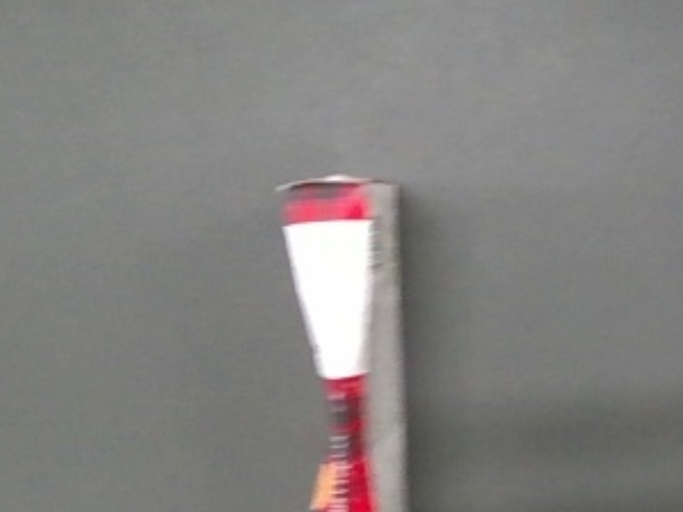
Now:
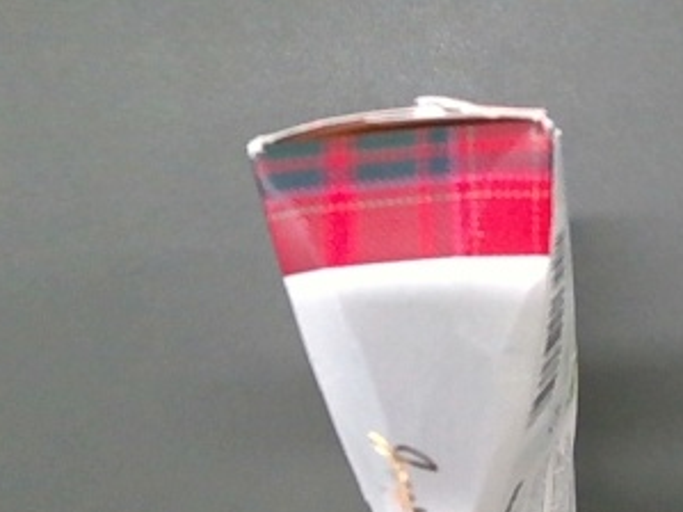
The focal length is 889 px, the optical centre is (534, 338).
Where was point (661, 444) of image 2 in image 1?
[496, 356]
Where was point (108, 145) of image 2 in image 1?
[139, 176]
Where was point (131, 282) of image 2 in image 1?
[155, 262]
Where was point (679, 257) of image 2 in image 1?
[500, 234]
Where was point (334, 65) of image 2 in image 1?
[277, 121]
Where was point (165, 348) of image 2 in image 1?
[178, 304]
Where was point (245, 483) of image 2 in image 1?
[231, 390]
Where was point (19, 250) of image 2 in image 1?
[86, 244]
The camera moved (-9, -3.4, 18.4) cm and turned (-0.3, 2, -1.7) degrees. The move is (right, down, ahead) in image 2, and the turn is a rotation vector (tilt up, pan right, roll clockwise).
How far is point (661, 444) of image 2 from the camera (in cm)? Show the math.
In image 1: (496, 356)
Lens distortion: small
With the camera's turn undone = (496, 356) rotated by (0.3, -2, 1.7) degrees = (464, 350)
Shift in x = 464 - 661 = -197 px
Pixels from centre = 464 - 534 = -70 px
Depth = (focal length × move right - pixels from centre × move ahead) / shift = (889 × (-9) - (-70) × 18.4) / (-197) = (-8001 - (-1288)) / (-197) = -6713 / (-197) = 34.1 cm
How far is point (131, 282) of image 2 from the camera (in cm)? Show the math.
In image 1: (155, 262)
Lens distortion: small
With the camera's turn undone = (155, 262) rotated by (0.3, -2, 1.7) degrees = (120, 244)
Shift in y = 244 - 282 = -38 px
Pixels from centre = 244 - 338 = -94 px
Depth = (focal length × move down - pixels from centre × move ahead) / shift = (889 × (-3.4) - (-94) × 18.4) / (-38) = (-3022.6 - (-1729.6)) / (-38) = -1293 / (-38) = 34.0 cm
